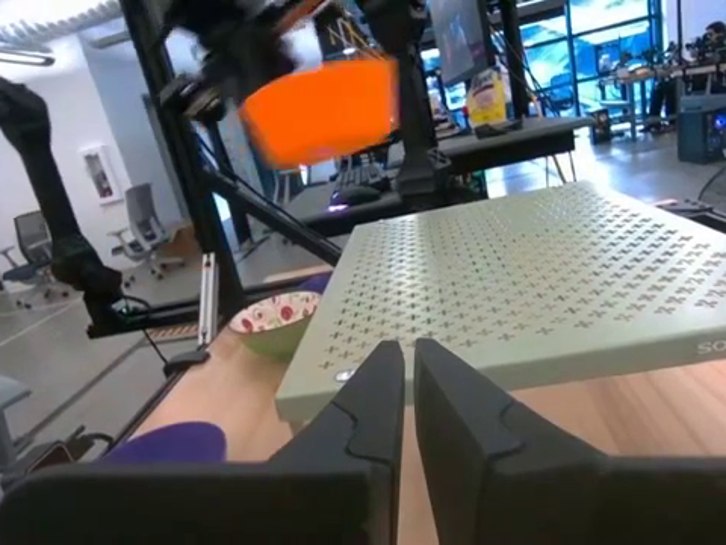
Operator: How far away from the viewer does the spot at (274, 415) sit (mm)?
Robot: The depth is 484 millimetres.
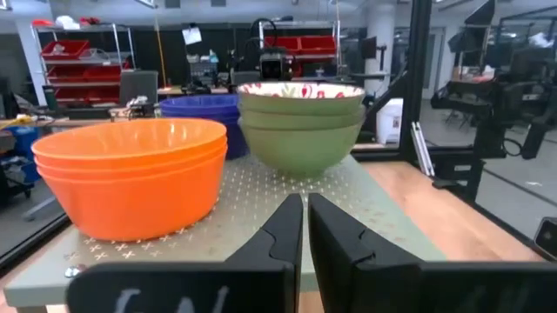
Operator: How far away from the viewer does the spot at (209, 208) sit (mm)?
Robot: The depth is 196 millimetres.
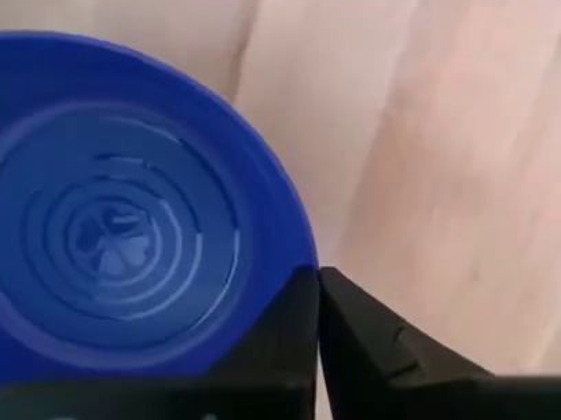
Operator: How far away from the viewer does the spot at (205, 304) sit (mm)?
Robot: The depth is 145 millimetres.
